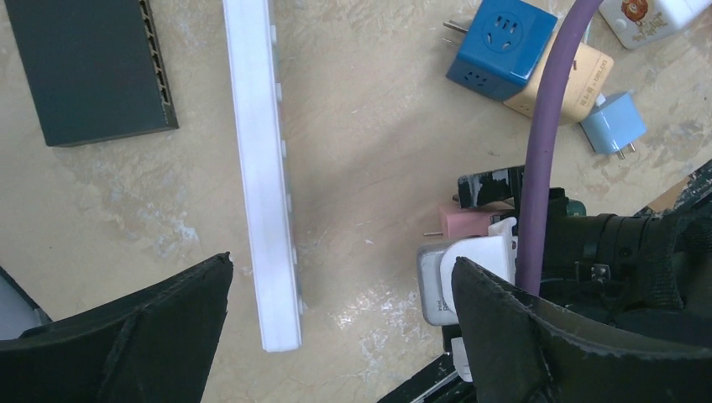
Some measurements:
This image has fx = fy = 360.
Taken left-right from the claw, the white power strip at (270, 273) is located six centimetres left.
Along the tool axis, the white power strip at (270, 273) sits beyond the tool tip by six centimetres.
